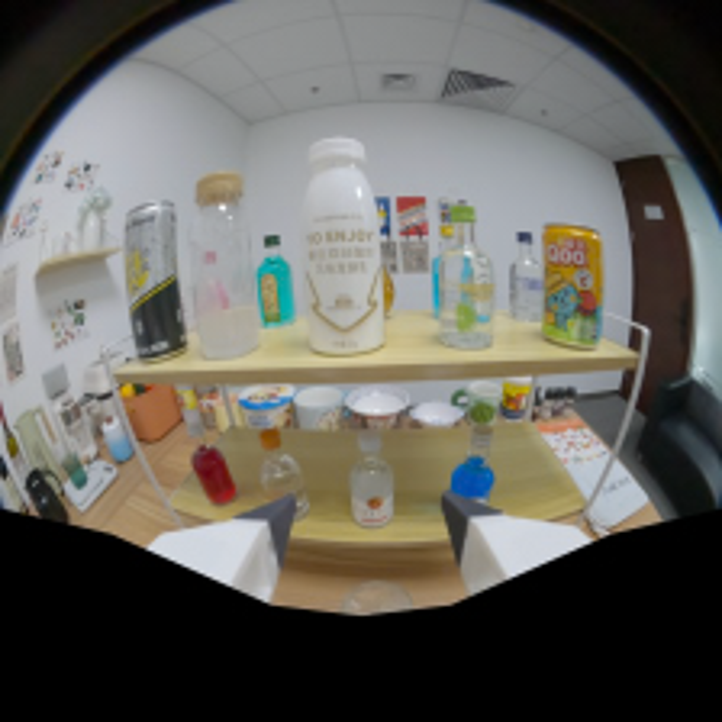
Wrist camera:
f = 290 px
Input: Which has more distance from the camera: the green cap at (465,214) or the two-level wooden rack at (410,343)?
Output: two-level wooden rack
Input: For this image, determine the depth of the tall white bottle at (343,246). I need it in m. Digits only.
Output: 0.156
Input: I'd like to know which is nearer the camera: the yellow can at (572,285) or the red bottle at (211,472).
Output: yellow can
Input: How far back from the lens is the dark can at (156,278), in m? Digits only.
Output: 0.179
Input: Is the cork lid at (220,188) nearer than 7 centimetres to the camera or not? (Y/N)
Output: N
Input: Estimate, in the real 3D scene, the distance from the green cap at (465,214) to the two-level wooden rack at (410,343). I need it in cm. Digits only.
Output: 10.0
